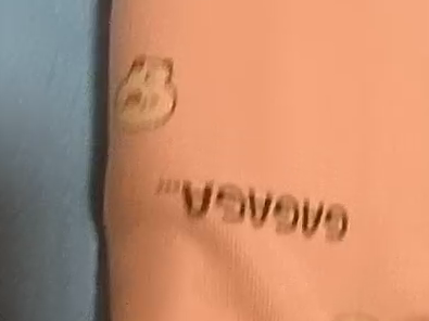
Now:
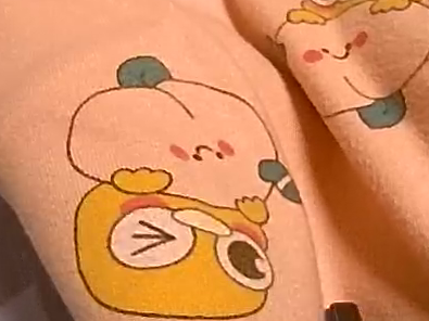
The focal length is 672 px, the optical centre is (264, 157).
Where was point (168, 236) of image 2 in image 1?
moved
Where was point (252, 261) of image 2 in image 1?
moved
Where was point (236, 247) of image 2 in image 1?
moved
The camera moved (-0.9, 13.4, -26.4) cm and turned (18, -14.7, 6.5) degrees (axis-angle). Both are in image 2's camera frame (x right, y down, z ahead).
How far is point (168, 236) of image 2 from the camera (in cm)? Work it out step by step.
Match in image 1: it moved, so can't triangulate
Depth by eye ≈ 9.0 cm
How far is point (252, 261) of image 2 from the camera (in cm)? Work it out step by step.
Match in image 1: it moved, so can't triangulate
Depth by eye ≈ 9.3 cm
